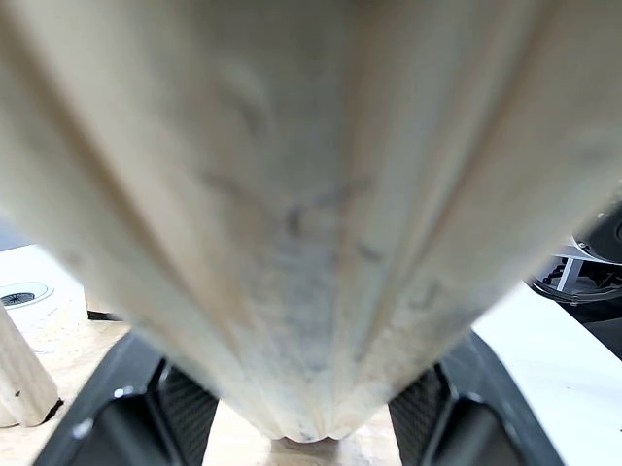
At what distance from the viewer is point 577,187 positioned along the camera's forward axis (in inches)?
1.57

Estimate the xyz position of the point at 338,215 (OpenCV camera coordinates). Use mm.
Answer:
(4, -5, 41)

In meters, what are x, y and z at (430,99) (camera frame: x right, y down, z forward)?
(0.015, -0.018, 0.036)

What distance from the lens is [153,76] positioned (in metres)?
0.04

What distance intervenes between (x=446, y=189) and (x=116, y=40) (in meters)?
0.04

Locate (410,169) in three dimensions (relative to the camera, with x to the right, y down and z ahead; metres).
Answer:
(0.013, -0.011, 0.039)

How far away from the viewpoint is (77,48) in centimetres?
3.4

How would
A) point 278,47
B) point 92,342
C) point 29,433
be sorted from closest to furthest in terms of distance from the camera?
point 278,47, point 29,433, point 92,342

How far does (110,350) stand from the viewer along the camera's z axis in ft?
0.20

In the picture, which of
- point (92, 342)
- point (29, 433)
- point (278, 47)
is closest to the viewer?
point (278, 47)

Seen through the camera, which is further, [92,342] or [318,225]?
[92,342]

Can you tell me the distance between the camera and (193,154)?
38 mm

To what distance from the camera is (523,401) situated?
53 millimetres

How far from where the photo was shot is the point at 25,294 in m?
0.28

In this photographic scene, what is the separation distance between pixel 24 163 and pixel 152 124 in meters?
0.02

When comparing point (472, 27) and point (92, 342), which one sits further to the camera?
point (92, 342)

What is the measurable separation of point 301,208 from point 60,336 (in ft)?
0.83

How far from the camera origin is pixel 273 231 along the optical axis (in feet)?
0.14

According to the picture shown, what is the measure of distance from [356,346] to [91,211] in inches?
1.92

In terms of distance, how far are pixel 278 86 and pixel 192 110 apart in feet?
0.04

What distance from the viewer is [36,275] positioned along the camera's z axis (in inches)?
12.39

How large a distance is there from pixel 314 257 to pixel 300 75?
24mm
